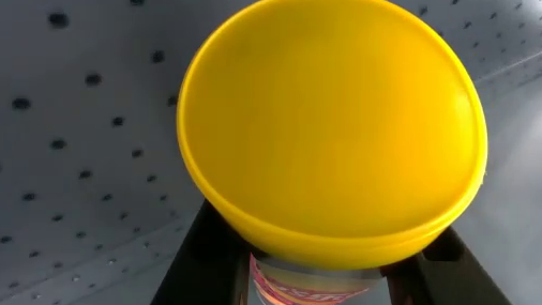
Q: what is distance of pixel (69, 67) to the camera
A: 15.6 centimetres
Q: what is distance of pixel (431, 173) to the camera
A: 6.7 centimetres
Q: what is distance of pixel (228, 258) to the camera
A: 7.9 centimetres
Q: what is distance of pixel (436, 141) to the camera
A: 7.0 centimetres
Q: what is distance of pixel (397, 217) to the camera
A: 6.3 centimetres
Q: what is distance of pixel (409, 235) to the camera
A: 6.2 centimetres
